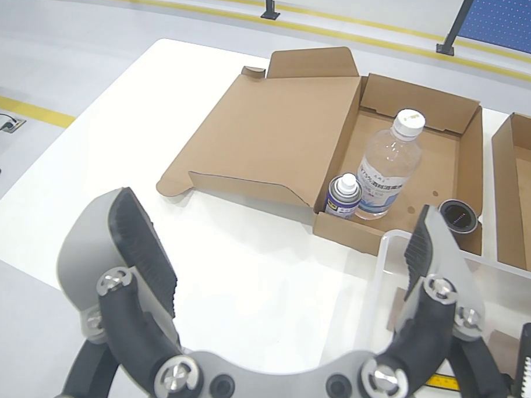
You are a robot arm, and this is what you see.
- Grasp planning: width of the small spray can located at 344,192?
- Approx. 0.040 meters
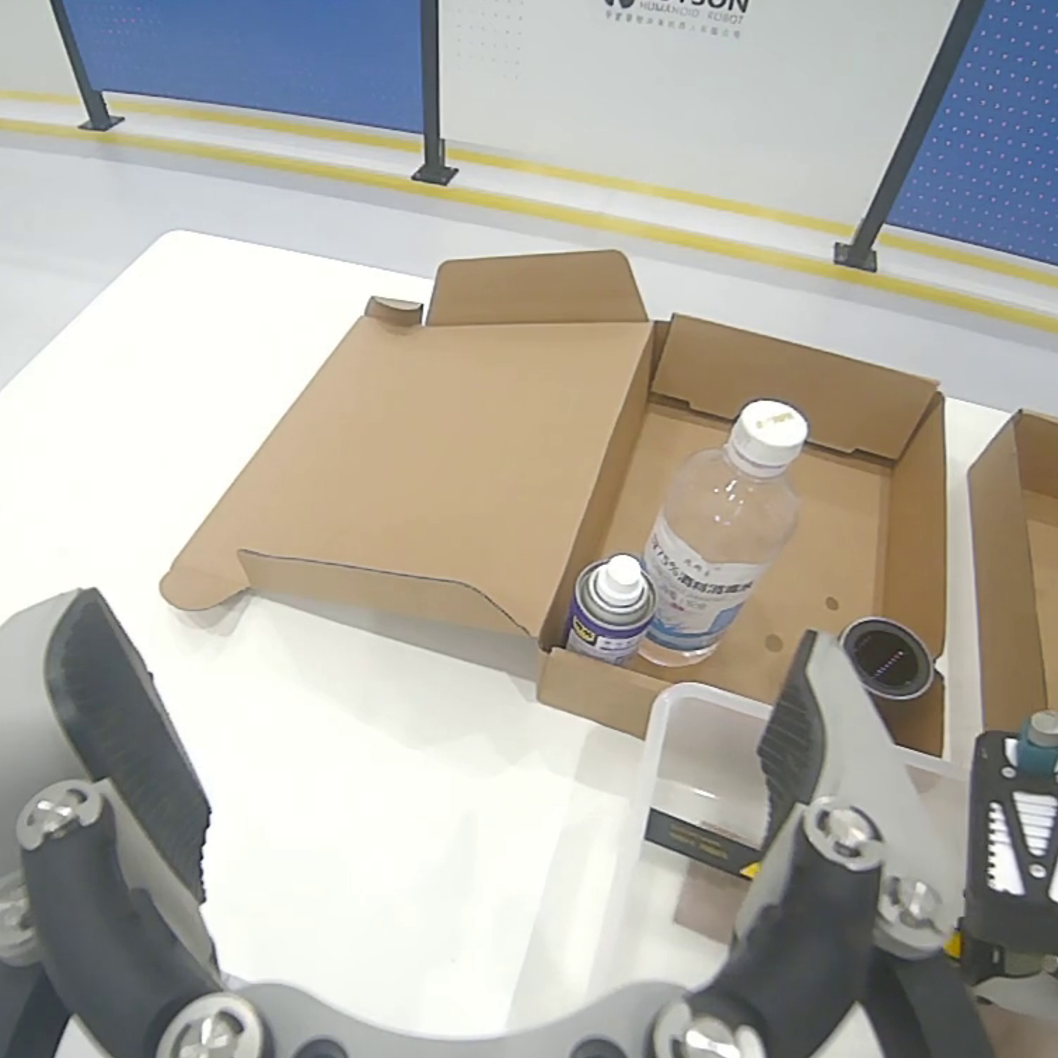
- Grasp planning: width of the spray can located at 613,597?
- Approx. 0.040 meters
